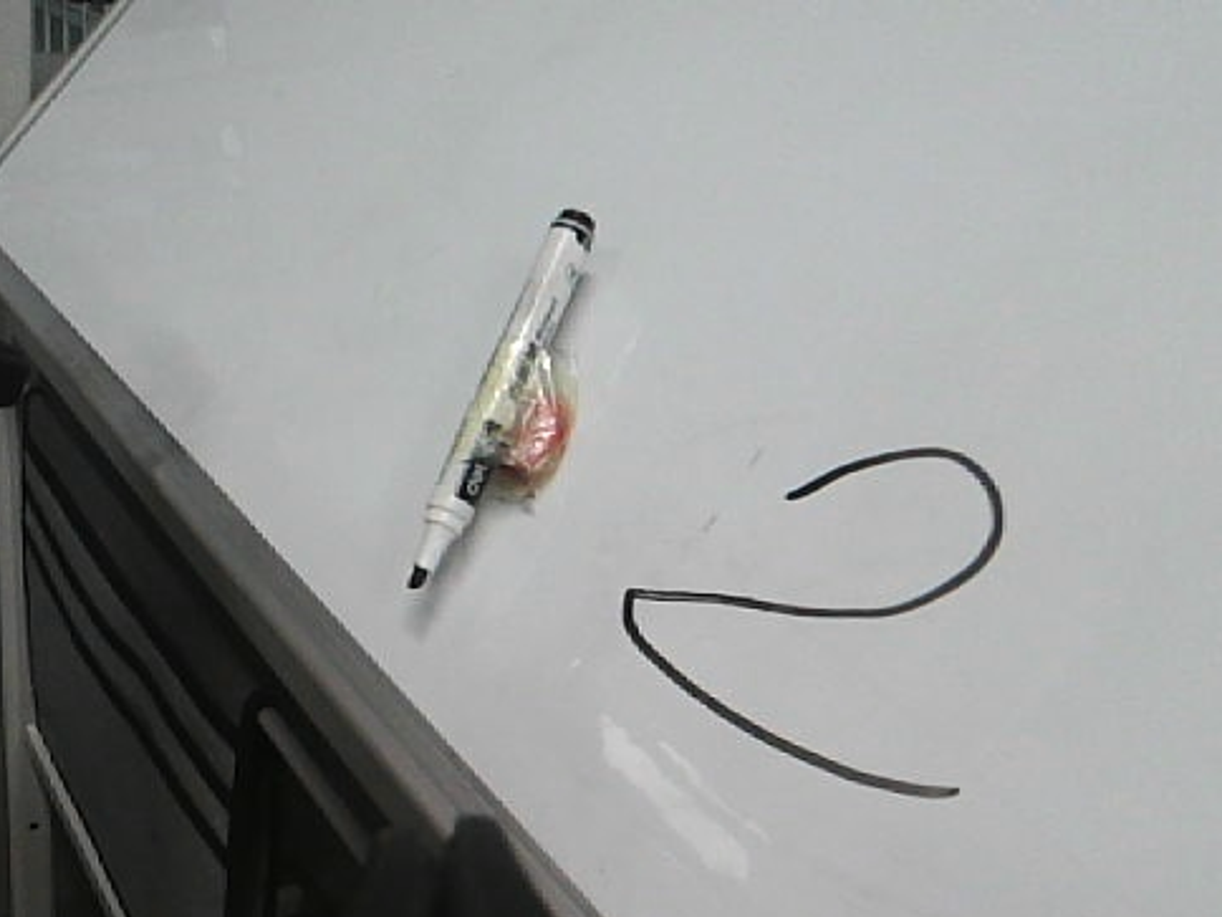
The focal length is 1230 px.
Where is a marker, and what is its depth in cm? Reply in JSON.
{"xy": [488, 428], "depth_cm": 39.1}
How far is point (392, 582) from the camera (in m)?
0.415
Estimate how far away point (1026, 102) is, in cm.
34.5
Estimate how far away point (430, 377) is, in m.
0.454
